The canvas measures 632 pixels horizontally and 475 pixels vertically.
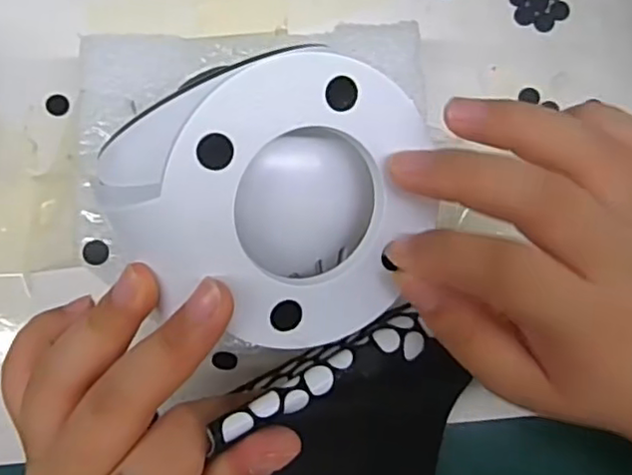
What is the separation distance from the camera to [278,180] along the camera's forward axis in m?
0.194

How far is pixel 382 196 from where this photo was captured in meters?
0.194

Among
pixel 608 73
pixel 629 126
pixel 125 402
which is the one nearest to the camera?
pixel 125 402

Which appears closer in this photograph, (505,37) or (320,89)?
(320,89)

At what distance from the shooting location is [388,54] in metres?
0.274

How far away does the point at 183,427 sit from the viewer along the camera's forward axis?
0.581 ft

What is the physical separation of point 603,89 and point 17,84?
285 millimetres

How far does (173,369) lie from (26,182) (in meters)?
0.166

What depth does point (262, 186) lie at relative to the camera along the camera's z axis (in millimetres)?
192

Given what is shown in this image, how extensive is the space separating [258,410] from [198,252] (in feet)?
0.160

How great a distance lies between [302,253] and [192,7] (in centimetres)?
16.6

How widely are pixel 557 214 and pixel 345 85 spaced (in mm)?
68

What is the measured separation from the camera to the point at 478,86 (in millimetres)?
310

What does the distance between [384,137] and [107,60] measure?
0.141 m

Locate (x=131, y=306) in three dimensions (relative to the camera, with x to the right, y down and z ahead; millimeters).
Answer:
(-52, 19, 178)

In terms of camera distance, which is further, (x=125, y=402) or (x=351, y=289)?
(x=351, y=289)

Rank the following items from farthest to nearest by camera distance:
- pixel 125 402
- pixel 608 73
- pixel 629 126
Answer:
pixel 608 73
pixel 629 126
pixel 125 402

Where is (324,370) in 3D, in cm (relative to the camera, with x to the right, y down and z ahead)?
(0.3, 4.1, 19.8)

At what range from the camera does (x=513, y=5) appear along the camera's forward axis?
1.050 feet

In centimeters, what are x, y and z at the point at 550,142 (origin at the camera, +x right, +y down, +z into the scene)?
(6.6, -2.7, 17.9)

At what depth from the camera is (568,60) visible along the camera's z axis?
0.317 m

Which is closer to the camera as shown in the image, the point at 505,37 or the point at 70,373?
the point at 70,373

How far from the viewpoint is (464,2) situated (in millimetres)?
319
